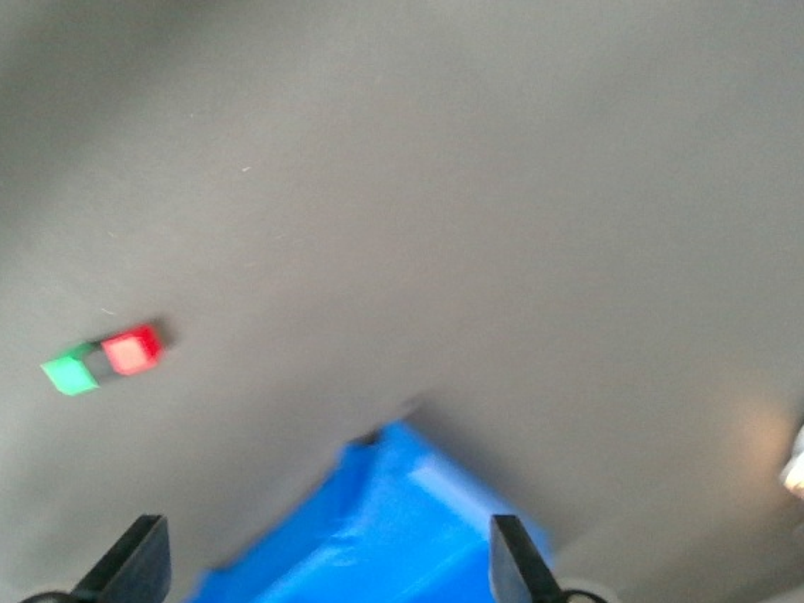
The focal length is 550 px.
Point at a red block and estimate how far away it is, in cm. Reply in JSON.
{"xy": [132, 350], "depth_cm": 54.6}
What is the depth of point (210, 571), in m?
0.710
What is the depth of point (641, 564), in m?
0.731
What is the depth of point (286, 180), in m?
0.512
